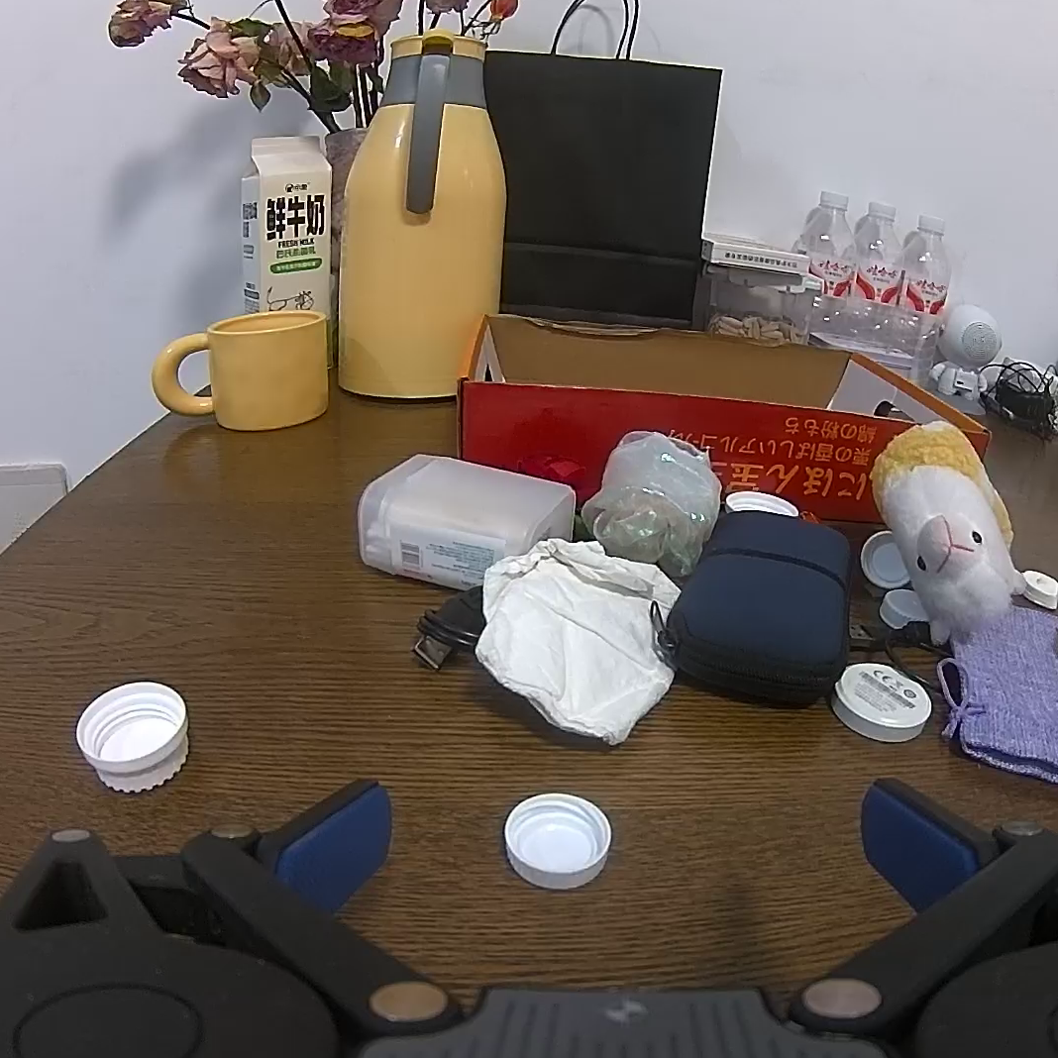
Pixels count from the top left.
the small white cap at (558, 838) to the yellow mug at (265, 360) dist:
42.9 cm
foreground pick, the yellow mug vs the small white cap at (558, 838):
the small white cap
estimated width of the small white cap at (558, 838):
3.0 cm
